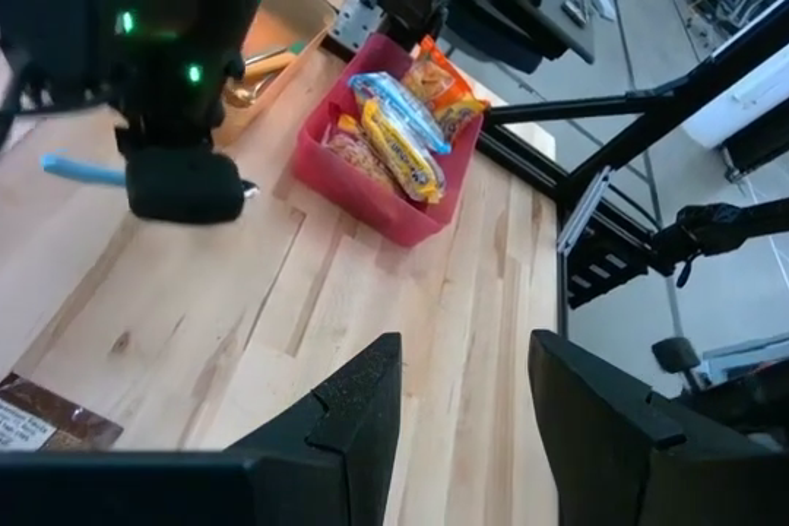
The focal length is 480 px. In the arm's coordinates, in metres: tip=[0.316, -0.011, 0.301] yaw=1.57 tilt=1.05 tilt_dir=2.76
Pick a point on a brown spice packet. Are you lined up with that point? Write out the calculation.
Brown spice packet: pixel (19, 418)
Where the gripper would land if it went straight down: (202, 504)
Offset right in the picture: about -0.122 m
Offset up in the picture: about 0.041 m
Picture right, in the arm's axes = (cos(yaw), sin(yaw)) = (cos(1.57), sin(1.57)) = (0.001, 1.000)
Picture up, in the arm's axes = (-sin(yaw), cos(yaw)) = (-1.000, 0.001)
Move = offset right * picture right + offset up * picture up = -0.122 * (0.001, 1.000) + 0.041 * (-1.000, 0.001) = (-0.041, -0.122) m
Target = tip + move = (0.316, -0.011) + (-0.041, -0.122) = (0.275, -0.133) m
Length of the move = sqrt((-0.041)^2 + (-0.122)^2) = 0.129 m
Lined up (within 0.02 m)? 0.129 >= 0.02, so no
